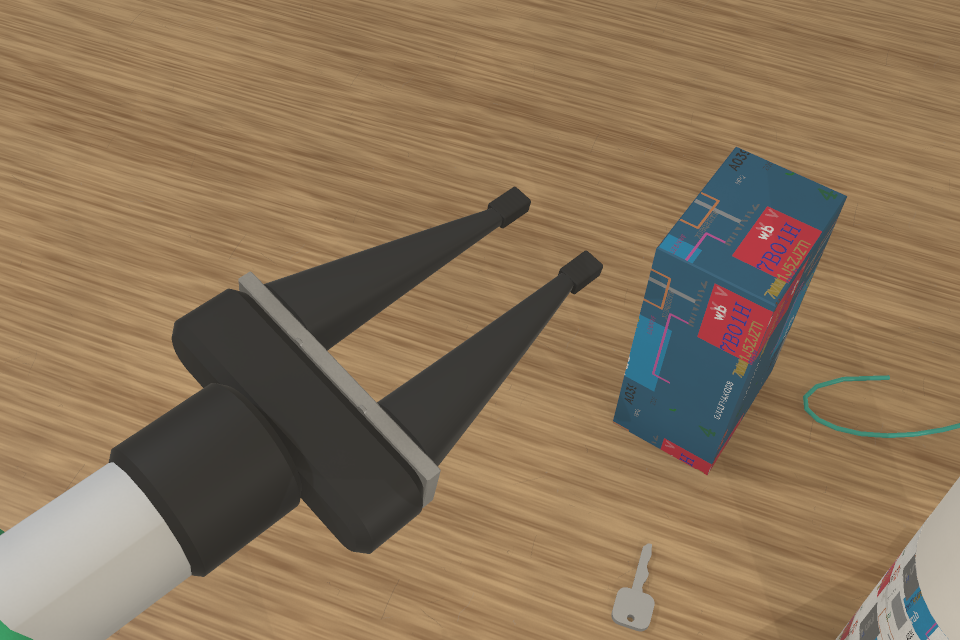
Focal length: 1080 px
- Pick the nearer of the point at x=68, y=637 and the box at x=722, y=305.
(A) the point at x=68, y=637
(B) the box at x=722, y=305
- (A)
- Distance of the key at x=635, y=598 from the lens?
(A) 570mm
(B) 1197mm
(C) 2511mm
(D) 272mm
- (A)
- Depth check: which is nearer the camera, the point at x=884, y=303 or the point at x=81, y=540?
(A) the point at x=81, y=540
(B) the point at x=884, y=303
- (A)
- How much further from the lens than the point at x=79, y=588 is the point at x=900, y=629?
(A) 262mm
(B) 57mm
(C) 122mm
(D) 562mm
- (C)
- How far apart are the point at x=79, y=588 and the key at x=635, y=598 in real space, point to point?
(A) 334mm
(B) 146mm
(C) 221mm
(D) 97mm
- (A)
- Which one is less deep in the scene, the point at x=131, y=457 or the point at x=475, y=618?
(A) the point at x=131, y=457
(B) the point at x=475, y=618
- (A)
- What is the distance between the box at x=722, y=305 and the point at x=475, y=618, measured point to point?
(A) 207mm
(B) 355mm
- (A)
